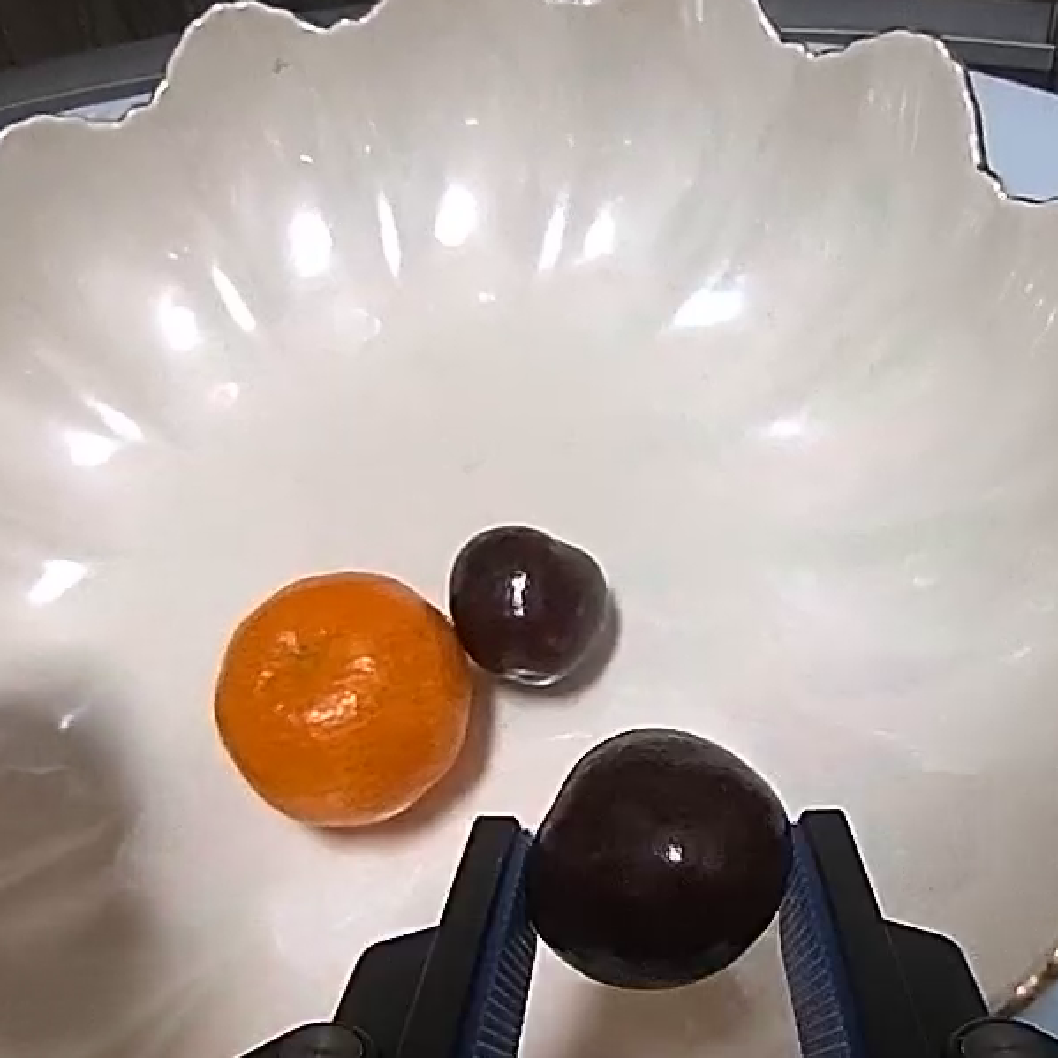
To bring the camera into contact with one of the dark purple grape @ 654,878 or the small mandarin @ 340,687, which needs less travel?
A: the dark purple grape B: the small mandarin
A
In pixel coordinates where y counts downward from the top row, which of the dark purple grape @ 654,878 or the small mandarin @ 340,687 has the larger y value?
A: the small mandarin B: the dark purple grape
B
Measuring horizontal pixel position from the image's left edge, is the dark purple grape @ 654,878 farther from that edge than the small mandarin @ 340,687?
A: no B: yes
B
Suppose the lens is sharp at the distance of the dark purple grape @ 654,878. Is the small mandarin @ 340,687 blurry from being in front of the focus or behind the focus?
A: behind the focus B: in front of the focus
A
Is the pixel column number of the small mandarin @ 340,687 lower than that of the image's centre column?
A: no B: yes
B
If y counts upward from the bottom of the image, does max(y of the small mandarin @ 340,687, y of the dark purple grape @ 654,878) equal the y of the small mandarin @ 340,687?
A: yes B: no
A
